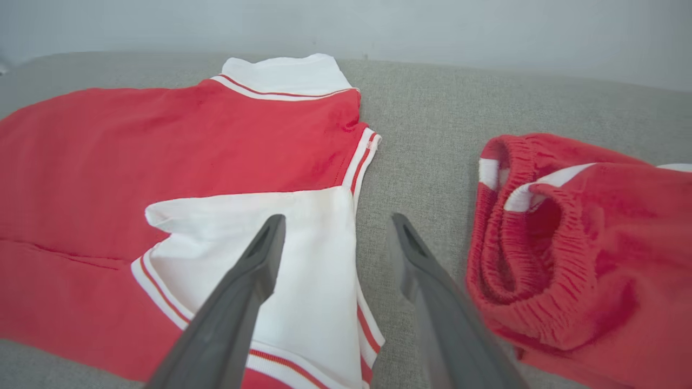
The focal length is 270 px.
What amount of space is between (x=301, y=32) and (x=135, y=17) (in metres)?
0.328

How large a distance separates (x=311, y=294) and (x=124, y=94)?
285 mm

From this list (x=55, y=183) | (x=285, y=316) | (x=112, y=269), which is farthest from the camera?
(x=55, y=183)

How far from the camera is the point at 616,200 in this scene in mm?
140

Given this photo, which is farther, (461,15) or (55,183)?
(461,15)

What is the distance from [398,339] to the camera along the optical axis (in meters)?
0.147

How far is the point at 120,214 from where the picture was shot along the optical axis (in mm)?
195

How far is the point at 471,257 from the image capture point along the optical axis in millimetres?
147

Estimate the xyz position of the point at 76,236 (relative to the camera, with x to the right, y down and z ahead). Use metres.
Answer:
(-0.203, 0.033, 0.190)

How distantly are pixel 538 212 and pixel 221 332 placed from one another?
0.163 meters

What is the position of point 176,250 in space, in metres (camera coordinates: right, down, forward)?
(-0.105, 0.036, 0.162)

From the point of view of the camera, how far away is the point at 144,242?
0.181 m

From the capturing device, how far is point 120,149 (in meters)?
0.227

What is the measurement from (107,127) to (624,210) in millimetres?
395

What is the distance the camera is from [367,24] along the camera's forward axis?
0.404 meters

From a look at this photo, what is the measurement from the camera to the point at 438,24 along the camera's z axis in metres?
0.381

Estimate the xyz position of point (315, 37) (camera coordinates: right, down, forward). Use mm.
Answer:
(-51, -260, 440)

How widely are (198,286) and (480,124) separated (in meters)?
0.241

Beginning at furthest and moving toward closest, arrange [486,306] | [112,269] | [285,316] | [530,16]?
[530,16], [112,269], [285,316], [486,306]

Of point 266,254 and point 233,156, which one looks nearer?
point 266,254

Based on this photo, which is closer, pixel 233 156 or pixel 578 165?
pixel 578 165

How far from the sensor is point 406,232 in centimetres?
9.5

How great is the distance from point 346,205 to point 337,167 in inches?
1.27
